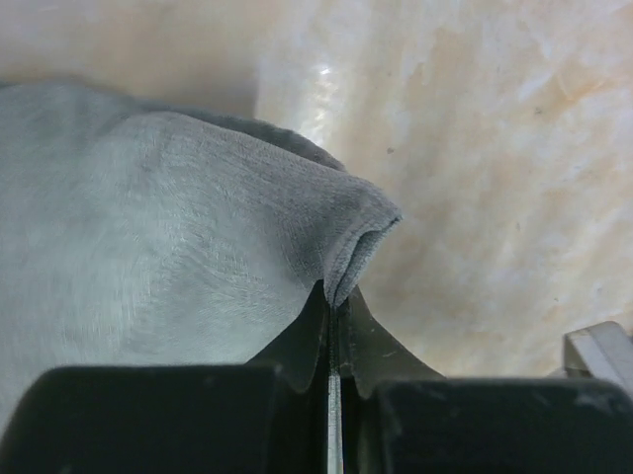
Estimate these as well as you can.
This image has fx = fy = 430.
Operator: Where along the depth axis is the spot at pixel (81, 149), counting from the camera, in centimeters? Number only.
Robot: 17.6
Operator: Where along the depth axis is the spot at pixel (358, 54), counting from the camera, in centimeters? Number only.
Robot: 19.7
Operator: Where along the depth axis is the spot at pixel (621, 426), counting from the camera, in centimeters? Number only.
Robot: 3.0
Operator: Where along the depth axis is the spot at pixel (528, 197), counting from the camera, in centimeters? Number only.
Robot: 28.4
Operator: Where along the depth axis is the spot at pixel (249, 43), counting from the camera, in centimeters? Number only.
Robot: 18.0
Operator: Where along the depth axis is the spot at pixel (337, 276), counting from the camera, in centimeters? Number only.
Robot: 12.7
